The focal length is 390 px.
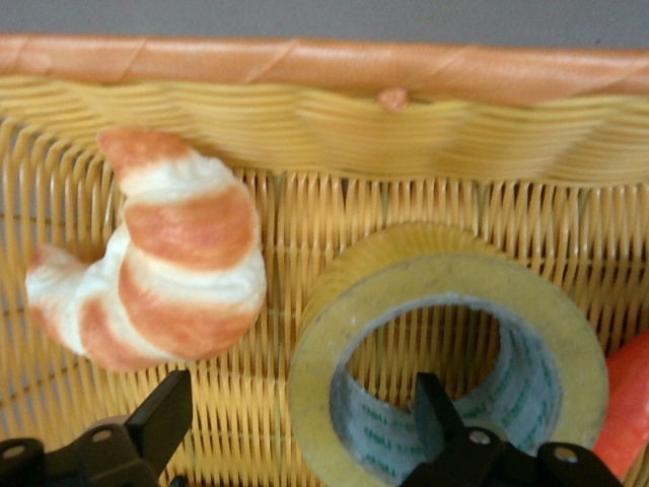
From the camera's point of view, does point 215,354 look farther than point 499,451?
Yes

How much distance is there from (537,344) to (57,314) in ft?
0.585

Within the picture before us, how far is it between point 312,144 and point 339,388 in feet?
0.306

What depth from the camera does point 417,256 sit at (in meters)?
0.127

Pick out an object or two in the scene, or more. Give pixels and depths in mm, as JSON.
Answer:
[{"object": "croissant", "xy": [163, 264], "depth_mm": 134}, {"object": "tape", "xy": [445, 346], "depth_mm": 187}]

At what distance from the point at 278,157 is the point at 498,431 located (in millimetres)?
145

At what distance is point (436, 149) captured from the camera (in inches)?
5.55

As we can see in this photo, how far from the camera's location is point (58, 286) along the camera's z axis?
15.3 cm

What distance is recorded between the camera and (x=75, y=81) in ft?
0.377

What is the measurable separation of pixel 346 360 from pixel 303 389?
0.060ft

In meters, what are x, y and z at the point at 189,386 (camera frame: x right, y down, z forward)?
(-0.053, 0.053, 0.151)

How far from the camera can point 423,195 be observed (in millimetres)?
171

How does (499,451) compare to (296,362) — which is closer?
(499,451)

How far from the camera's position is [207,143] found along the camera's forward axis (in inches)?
5.92

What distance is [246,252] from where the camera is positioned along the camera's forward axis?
0.146 metres

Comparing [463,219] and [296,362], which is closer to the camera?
[296,362]

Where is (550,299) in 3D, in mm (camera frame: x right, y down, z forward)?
(72, 17, 127)

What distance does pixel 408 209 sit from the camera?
0.171 meters
